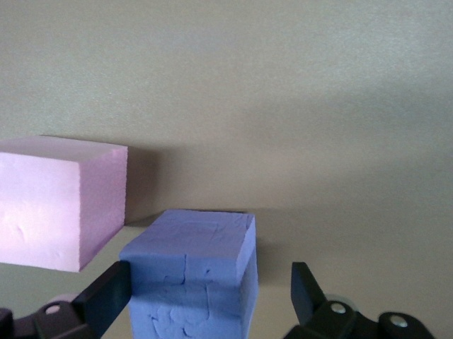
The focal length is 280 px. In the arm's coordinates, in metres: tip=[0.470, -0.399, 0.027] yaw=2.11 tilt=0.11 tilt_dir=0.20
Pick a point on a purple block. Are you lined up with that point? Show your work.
Purple block: at (191, 275)
Going straight down, the gripper lands at: (211, 276)
Error right in the image ≈ -0.007 m
Error up in the image ≈ 0.015 m
Image right, in the arm's axes = (cos(yaw), sin(yaw)) = (cos(2.11), sin(2.11)) = (-0.513, 0.858)
Image up, in the arm's axes = (-sin(yaw), cos(yaw)) = (-0.858, -0.513)
Move = error right × image right + error up × image up = -0.007 × (-0.513, 0.858) + 0.015 × (-0.858, -0.513) = (-0.009, -0.014) m
Target = tip + move = (0.470, -0.399) + (-0.009, -0.014) = (0.461, -0.413) m
Distance to move = √((-0.009)² + (-0.014)²) = 0.017 m
Lined up (within 0.02 m)? 0.017 < 0.02, so yes
